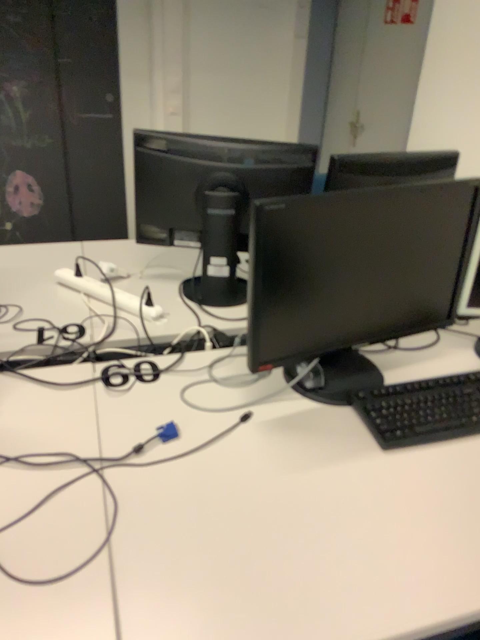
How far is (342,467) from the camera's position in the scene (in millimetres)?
1025

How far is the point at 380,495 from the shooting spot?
0.97 m

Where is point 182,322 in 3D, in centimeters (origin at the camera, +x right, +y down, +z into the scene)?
(-16, 3, 152)

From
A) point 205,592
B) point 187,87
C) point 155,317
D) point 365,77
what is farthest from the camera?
point 187,87

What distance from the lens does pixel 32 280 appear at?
174cm

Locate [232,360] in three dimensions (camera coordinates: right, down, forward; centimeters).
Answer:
(-2, 12, 135)

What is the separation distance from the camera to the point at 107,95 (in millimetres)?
3686

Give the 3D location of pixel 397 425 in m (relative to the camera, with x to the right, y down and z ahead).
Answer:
(0.34, 0.24, 1.11)

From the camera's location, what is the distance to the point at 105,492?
3.07ft

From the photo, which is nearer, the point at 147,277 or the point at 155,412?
the point at 155,412

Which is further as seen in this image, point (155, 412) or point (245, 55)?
point (245, 55)

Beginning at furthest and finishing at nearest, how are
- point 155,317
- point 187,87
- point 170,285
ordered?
point 187,87, point 170,285, point 155,317

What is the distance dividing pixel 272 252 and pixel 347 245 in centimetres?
18

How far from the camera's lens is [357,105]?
337 cm

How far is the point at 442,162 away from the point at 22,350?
1.40 metres

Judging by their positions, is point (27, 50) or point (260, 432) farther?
point (27, 50)

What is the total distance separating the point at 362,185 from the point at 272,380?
734 mm

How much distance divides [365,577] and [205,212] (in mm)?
1045

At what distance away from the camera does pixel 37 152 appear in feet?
12.1

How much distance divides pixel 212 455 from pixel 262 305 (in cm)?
32

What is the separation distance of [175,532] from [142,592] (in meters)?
0.11

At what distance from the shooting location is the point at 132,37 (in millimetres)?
3586

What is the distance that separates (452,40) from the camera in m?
2.22
